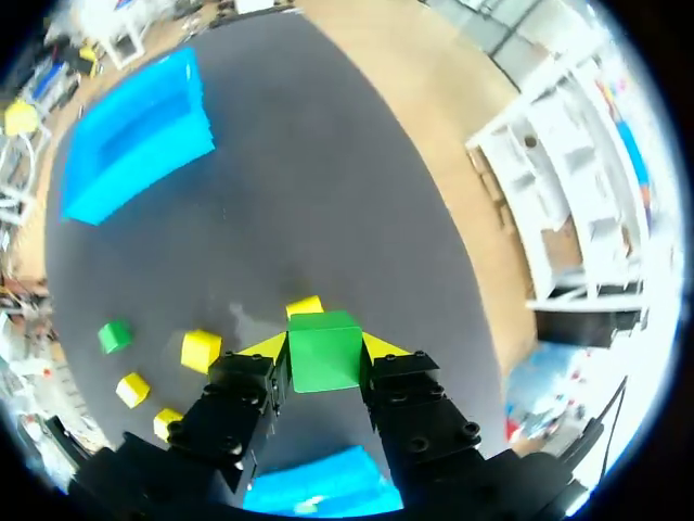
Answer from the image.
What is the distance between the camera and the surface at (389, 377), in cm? Around 7.0 cm.
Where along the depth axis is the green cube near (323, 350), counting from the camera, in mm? Around 92 mm.
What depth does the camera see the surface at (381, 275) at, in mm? Around 227 mm.
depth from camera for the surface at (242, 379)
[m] Around 0.064 m.
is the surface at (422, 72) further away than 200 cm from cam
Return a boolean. False
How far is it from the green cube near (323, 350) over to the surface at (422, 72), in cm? Around 190.7 cm.
